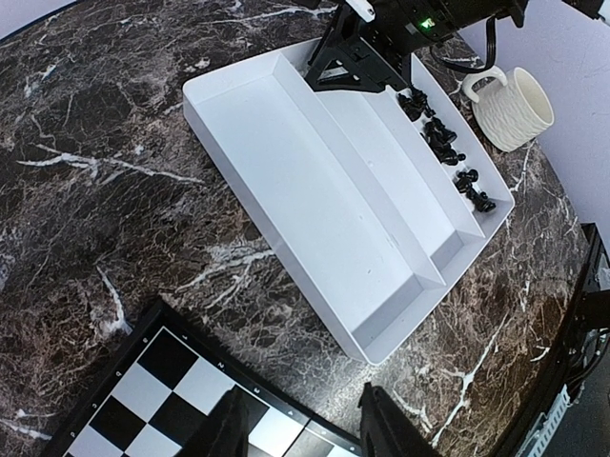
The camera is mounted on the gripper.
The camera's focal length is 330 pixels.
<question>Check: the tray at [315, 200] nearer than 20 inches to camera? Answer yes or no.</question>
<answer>yes</answer>
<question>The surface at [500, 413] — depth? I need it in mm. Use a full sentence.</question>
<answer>Looking through the camera, the surface at [500, 413] is about 295 millimetres away.</answer>
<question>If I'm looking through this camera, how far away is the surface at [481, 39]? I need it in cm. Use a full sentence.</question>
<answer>Relative to the camera, the surface at [481, 39] sits at a depth of 47.5 centimetres.</answer>
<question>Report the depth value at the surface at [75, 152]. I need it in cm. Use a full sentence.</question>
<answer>Relative to the camera, the surface at [75, 152] sits at a depth of 22.3 centimetres.</answer>
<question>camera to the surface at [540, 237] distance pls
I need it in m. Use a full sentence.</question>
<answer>Relative to the camera, the surface at [540, 237] sits at a depth of 0.387 metres.</answer>
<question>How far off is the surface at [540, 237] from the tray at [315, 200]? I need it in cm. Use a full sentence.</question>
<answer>A string stretched from the tray at [315, 200] to the surface at [540, 237] would measure 36.0 centimetres.</answer>
